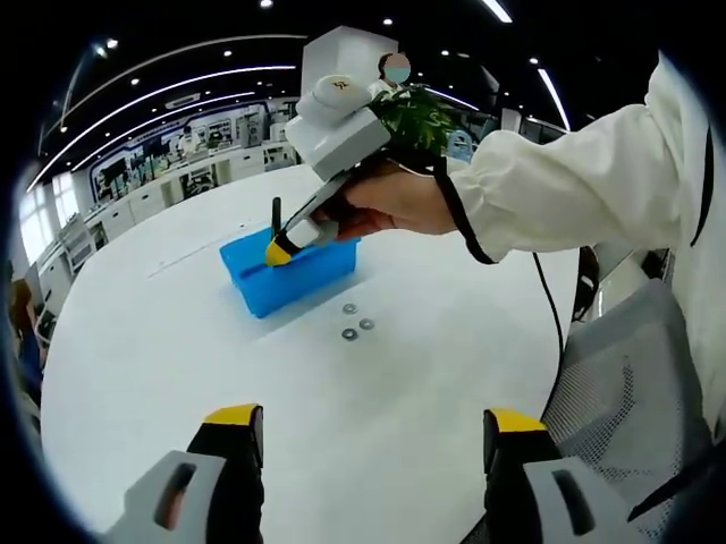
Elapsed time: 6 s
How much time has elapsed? 6 s
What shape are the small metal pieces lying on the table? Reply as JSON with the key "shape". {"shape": "ring"}
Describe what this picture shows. A person in a pale long-sleeved garment holds a hand-held gripper over a blue container on a white table, with three metal washers nearby and a lab-like room behind.
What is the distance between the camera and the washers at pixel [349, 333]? About 24.9 cm from the camera.
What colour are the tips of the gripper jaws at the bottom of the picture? Yellow and black
